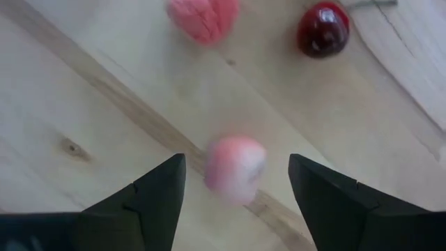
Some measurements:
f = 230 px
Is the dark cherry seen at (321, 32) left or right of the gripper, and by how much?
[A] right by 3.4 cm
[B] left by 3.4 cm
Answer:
[A] right by 3.4 cm
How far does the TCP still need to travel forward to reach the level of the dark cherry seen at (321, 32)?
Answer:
1.3 cm
